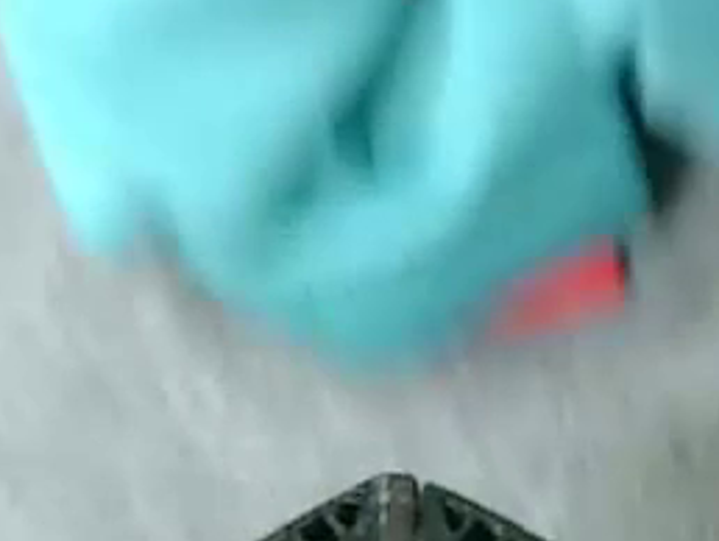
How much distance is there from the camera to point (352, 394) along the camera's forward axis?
0.20 m

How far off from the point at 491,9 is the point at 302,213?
41 mm

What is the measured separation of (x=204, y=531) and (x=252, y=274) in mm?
42

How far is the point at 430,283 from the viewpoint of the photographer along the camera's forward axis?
18.6 centimetres

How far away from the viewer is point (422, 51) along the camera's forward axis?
0.580 ft

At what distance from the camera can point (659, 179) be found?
0.661ft

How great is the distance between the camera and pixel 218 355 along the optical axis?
0.684 ft

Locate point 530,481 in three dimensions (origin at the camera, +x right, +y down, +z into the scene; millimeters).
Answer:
(26, 32, 190)

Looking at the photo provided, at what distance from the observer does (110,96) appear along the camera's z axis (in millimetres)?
190

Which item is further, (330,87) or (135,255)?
(135,255)

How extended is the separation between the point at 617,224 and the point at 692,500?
4.4 cm

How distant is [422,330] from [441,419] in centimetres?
1.4

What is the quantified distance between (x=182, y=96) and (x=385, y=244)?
36 mm

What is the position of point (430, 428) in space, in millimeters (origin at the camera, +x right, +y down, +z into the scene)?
(11, 25, 196)

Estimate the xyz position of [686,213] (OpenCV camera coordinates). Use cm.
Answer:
(5.2, -0.9, 19.8)

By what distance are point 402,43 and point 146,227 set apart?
0.186ft

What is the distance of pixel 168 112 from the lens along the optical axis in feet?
0.61

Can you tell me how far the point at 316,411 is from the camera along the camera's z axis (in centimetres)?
20.2

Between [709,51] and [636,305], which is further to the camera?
[636,305]

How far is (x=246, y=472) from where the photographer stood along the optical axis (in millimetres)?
201
